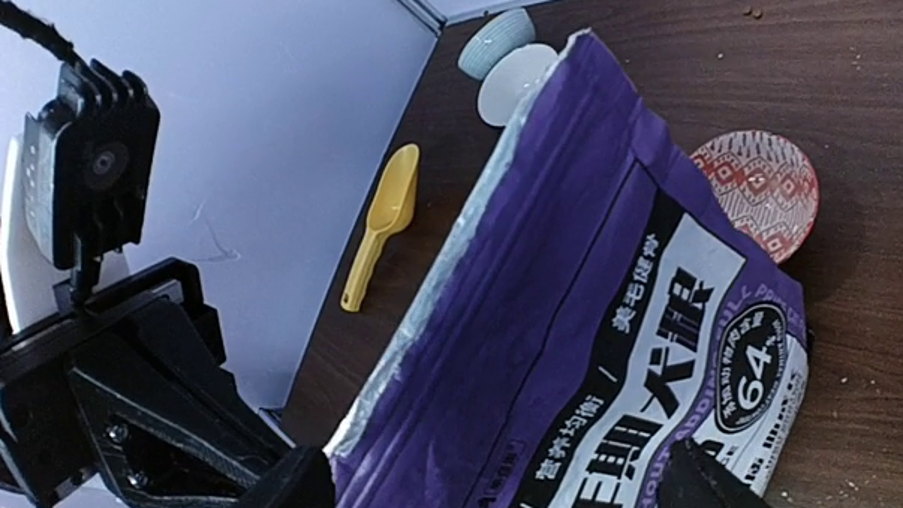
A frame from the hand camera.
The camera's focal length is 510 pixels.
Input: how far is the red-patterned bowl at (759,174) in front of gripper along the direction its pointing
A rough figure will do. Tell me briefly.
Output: 0.29 m more.
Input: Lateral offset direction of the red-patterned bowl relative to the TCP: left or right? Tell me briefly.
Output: Going by the photo, right.
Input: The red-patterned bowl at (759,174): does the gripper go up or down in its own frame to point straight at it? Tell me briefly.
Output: Move down.
